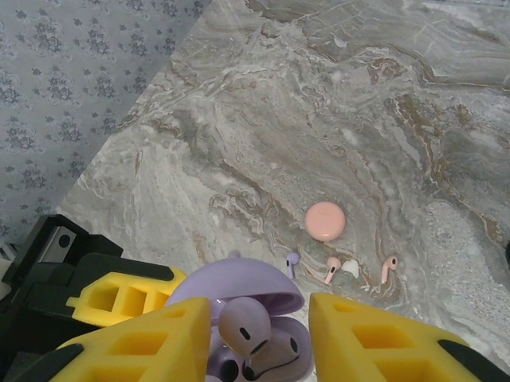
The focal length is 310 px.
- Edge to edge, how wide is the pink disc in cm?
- 4.8 centimeters
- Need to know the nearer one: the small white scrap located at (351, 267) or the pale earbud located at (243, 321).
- the pale earbud
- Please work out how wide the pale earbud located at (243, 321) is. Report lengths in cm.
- 1.7 centimeters
